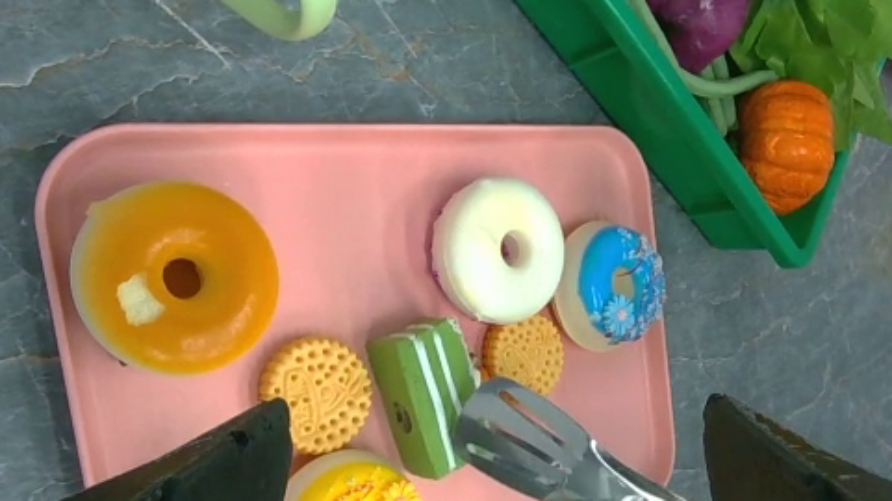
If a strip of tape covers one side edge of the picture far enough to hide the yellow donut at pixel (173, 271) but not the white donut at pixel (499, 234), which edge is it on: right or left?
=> left
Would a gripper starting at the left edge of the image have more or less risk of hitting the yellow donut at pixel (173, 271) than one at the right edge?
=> more
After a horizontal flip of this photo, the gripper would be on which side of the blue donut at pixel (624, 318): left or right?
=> right
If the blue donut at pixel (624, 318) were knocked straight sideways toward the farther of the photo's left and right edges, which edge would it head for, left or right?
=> left
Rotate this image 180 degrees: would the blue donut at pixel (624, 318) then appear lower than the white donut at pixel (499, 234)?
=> no
